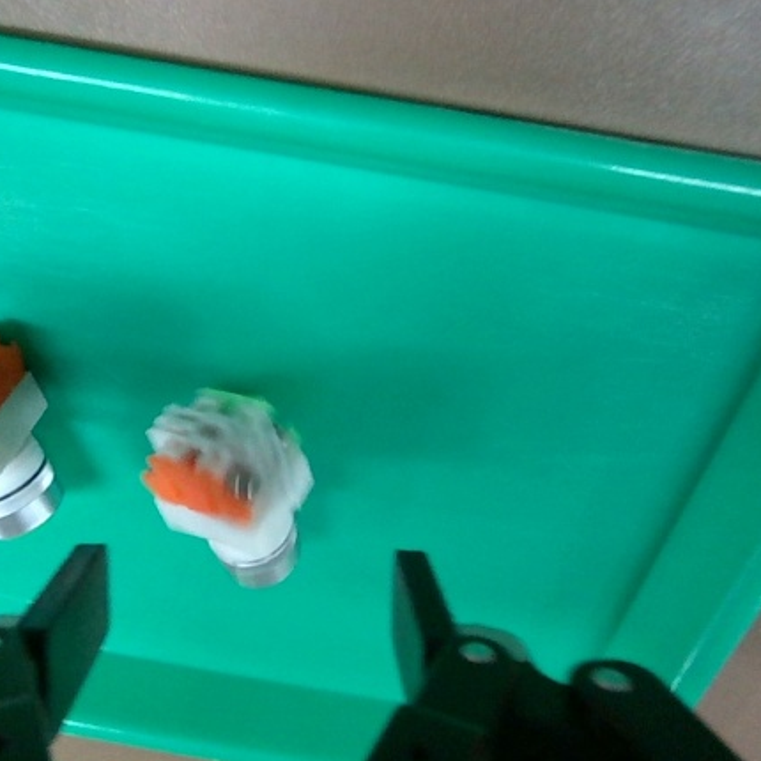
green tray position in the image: (x=482, y=305)
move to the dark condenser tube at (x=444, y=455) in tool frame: no dark condenser tube visible
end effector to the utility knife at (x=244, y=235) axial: not in frame
